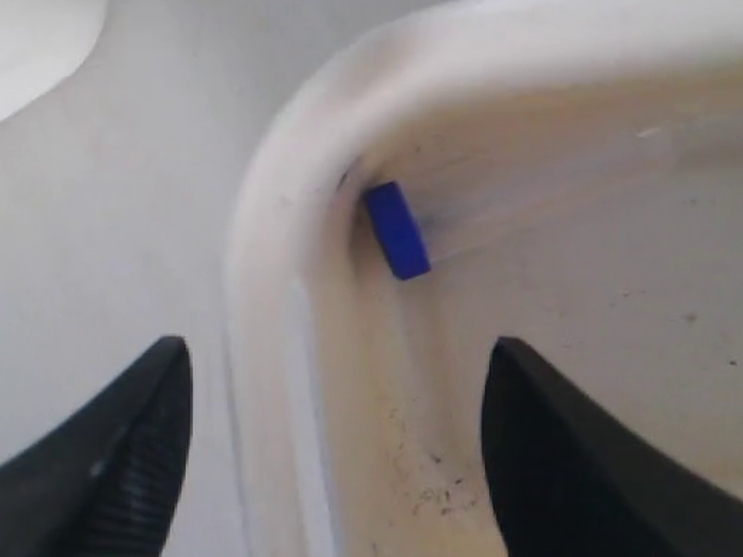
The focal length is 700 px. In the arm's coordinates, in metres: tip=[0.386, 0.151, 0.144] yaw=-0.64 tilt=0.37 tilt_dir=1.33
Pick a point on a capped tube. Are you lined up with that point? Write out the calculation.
Capped tube: at (397, 230)
Going straight down, the gripper lands at: (393, 283)
Offset right in the picture ≈ 0.002 m
Offset up in the picture ≈ 0.021 m
Picture right, in the arm's axes = (cos(yaw), sin(yaw)) = (cos(-0.64), sin(-0.64)) = (0.802, -0.597)
Picture up, in the arm's axes = (-sin(yaw), cos(yaw)) = (0.597, 0.802)
Move = offset right · picture right + offset up · picture up = 0.002 · (0.802, -0.597) + 0.021 · (0.597, 0.802) = (0.014, 0.016) m
Target = tip + move = (0.386, 0.151) + (0.014, 0.016) = (0.400, 0.167) m
Distance to move = √(0.014² + 0.016²) = 0.021 m
Lined up (within 0.02 m)? 0.021 ≥ 0.02, so no
